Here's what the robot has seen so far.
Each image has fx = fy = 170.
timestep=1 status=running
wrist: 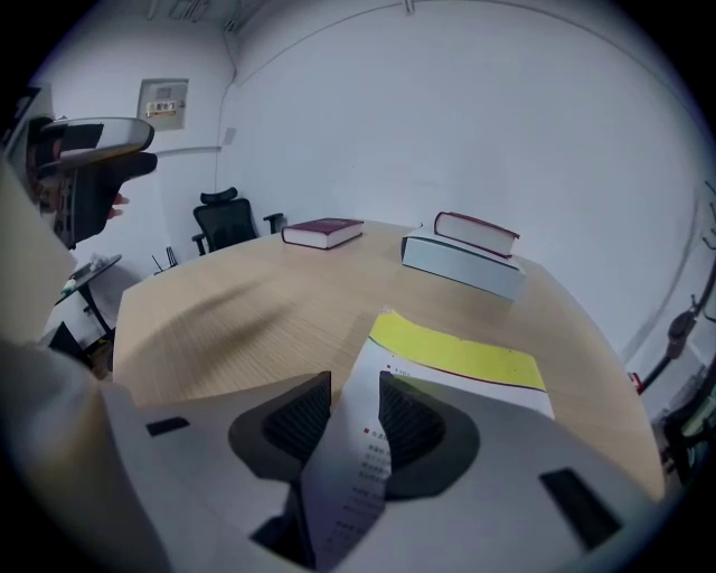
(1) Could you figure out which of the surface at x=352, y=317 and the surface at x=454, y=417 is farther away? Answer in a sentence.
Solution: Comparing the surface at x=454, y=417 and the surface at x=352, y=317, the more distant object is the surface at x=352, y=317.
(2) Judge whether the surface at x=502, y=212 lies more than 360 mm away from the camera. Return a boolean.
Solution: true
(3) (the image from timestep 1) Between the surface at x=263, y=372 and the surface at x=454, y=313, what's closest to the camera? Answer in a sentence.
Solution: Between the surface at x=263, y=372 and the surface at x=454, y=313, the one that comes first in depth is the surface at x=263, y=372.
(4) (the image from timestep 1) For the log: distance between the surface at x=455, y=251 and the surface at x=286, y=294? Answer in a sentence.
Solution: Measured in 3D, the distance from the surface at x=455, y=251 to the surface at x=286, y=294 is 293 mm.
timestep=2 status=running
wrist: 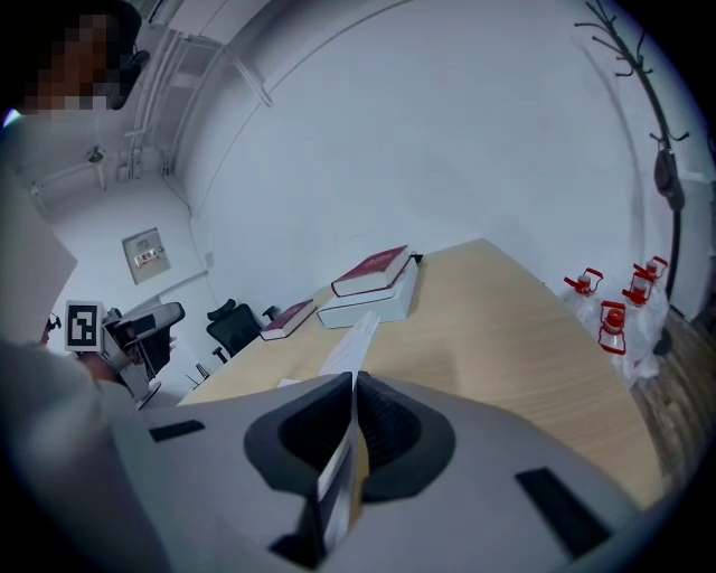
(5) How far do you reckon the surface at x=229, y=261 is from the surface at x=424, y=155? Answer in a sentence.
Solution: The Euclidean distance from the surface at x=229, y=261 to the surface at x=424, y=155 measures 1842 mm.
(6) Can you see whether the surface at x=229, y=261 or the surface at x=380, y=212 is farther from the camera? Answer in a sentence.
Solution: Between the surface at x=229, y=261 and the surface at x=380, y=212, the object deeper in the scene is the surface at x=229, y=261.
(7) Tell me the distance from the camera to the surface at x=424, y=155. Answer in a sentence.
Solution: The surface at x=424, y=155 appears at a camera distance of 577 mm.
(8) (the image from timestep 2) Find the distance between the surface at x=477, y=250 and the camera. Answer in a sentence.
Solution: The surface at x=477, y=250 has a depth from the camera of 535 mm.
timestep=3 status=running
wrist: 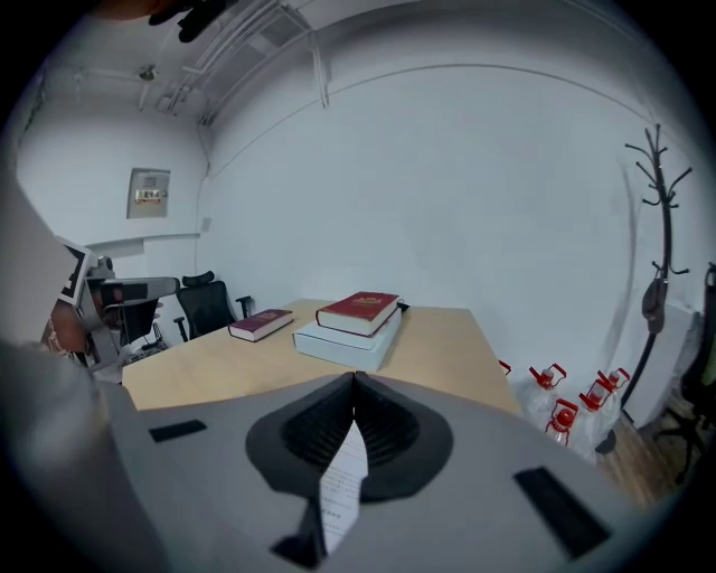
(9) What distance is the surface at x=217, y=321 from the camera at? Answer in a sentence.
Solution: Measured from the camera, the surface at x=217, y=321 is 1361 mm away.
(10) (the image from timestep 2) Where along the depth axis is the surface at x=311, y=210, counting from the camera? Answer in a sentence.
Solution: The depth of the surface at x=311, y=210 is 901 mm.
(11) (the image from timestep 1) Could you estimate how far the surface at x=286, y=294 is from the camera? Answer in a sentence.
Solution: The z-distance from the camera to the surface at x=286, y=294 is 227 mm.
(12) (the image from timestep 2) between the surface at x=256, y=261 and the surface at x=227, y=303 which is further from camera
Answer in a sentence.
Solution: Out of the surface at x=256, y=261 and the surface at x=227, y=303, the one further from the camera is the surface at x=227, y=303.
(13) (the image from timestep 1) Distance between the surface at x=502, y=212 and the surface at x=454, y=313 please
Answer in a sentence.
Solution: distance from the surface at x=502, y=212 to the surface at x=454, y=313 is roughly 681 mm
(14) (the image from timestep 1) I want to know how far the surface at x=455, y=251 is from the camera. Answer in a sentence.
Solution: Seen from the camera, the surface at x=455, y=251 lies at a depth of 278 mm.
